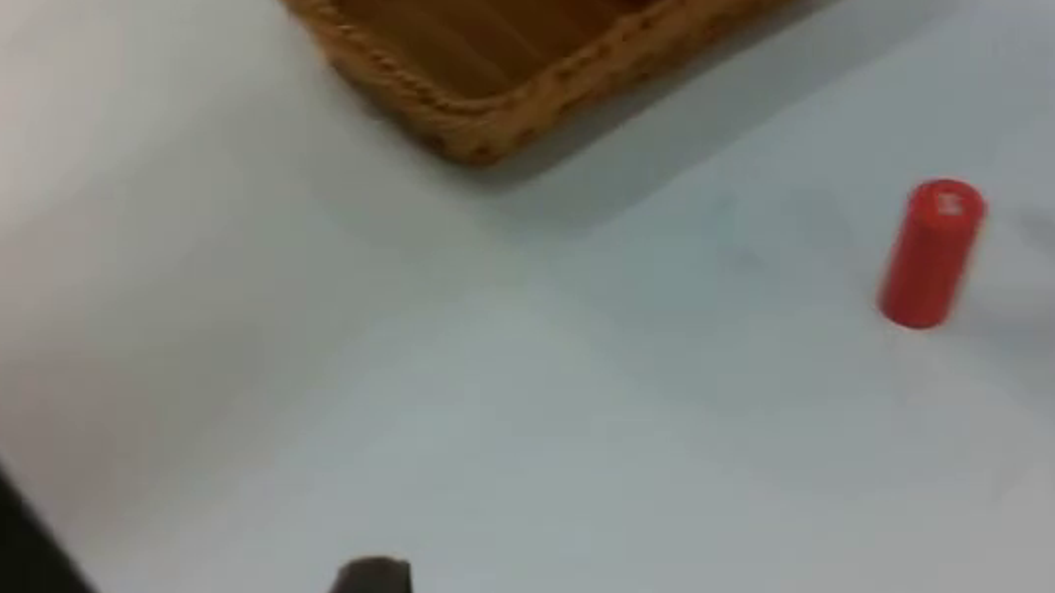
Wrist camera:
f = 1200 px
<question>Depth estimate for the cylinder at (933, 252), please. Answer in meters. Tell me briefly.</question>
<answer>The cylinder at (933, 252) is at a depth of 0.462 meters.</answer>
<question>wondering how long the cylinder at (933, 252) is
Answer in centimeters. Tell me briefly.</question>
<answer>The object referred to as the cylinder at (933, 252) is roughly 6.6 centimeters long.</answer>
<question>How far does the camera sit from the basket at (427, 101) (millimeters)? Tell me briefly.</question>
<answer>Looking through the camera, the basket at (427, 101) is about 524 millimeters away.</answer>
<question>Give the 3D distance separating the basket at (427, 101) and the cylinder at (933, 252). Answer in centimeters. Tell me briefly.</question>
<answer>The Euclidean distance from the basket at (427, 101) to the cylinder at (933, 252) measures 21.5 centimeters.</answer>
